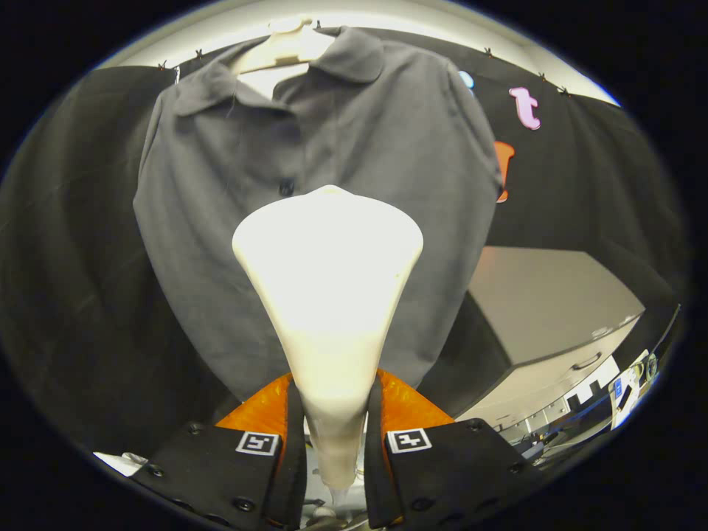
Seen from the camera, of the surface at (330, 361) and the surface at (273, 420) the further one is the surface at (330, 361).
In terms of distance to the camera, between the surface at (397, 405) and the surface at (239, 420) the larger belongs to the surface at (397, 405).
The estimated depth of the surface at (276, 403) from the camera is 9.7cm.
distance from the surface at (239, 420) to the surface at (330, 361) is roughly 5.9cm
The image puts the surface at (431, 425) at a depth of 7.7cm.
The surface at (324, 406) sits 10.6cm from the camera.
